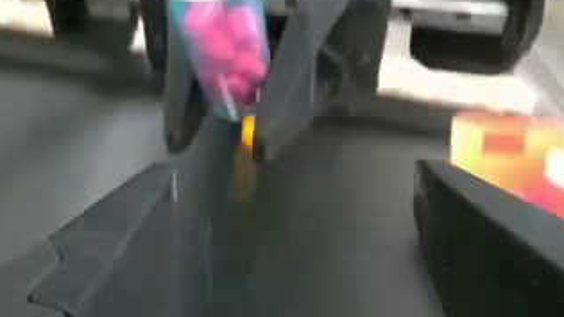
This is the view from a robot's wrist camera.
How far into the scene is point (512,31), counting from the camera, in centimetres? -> 20.4 cm
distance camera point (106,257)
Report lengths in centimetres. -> 7.1 cm
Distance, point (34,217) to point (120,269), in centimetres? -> 37.9 cm
